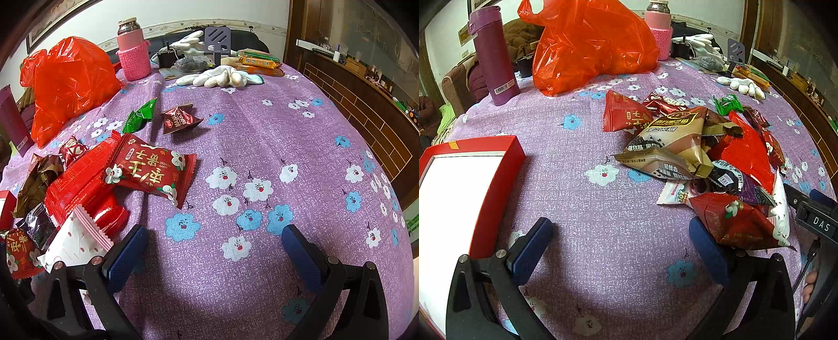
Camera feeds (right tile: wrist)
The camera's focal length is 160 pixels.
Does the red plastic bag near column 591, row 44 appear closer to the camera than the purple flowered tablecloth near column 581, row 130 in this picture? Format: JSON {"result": false}
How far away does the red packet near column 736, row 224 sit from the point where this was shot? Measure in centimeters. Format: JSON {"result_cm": 6.1}
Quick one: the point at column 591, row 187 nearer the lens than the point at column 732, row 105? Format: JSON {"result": true}
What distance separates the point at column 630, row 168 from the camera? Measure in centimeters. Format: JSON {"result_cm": 14.1}
